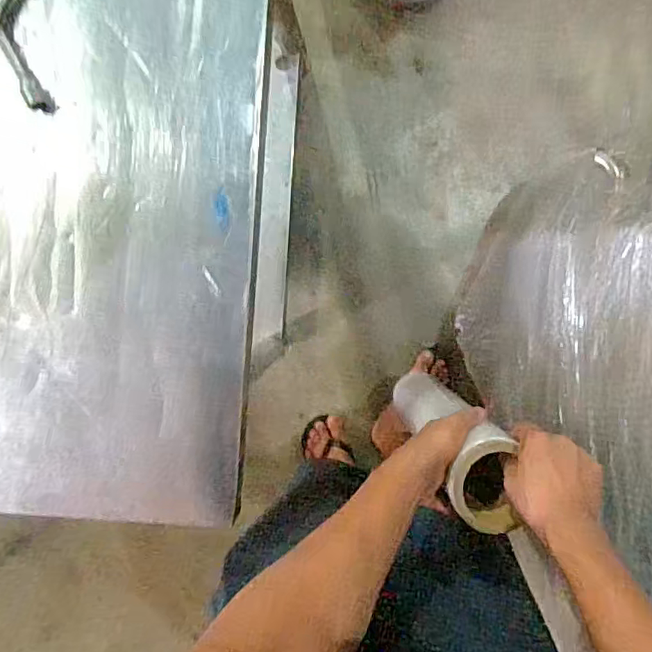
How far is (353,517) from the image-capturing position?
1.466 ft

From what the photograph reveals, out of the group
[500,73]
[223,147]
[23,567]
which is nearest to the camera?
[223,147]

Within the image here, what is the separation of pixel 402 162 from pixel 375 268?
248 mm

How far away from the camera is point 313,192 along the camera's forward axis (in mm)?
1224

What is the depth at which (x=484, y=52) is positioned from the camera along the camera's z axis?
1174 mm

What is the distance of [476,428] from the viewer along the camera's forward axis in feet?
1.960

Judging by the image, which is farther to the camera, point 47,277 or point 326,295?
point 326,295

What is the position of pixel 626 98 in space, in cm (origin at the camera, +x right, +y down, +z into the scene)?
(68.9, -52.0, 116.7)

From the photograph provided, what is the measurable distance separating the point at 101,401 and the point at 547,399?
59.6 cm

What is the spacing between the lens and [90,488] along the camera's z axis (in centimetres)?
56.4

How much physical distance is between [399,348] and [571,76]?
2.400 feet

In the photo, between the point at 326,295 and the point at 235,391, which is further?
the point at 326,295

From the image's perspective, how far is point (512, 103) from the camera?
1.190 meters

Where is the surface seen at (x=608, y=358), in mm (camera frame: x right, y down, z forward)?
(333, 38, 605)

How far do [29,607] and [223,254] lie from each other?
4.740ft

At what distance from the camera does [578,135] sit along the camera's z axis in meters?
1.184

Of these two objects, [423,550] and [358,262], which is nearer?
[423,550]

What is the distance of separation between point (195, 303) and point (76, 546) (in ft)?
4.169

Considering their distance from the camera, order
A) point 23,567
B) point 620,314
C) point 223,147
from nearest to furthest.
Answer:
point 223,147
point 620,314
point 23,567

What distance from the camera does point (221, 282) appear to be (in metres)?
0.520

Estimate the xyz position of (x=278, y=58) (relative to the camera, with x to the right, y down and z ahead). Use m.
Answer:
(-0.085, -0.507, 1.039)

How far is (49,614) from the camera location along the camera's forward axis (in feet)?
4.994

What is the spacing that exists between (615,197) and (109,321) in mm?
705
